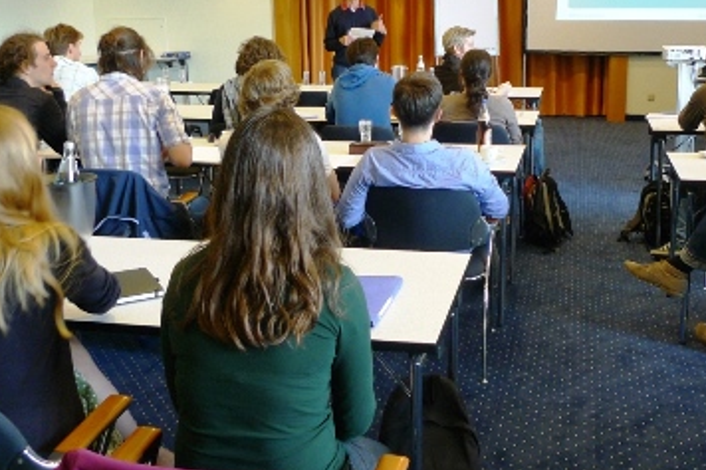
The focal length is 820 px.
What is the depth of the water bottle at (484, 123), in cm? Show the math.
Edges: (484, 98), (484, 147)
Actual span ≈ 24.4 cm
Span in the image = 147 − 98 = 49 px
Depth = focal length × actual span ÷ span in the image = 820 × 24.4 ÷ 49 = 408.3 cm
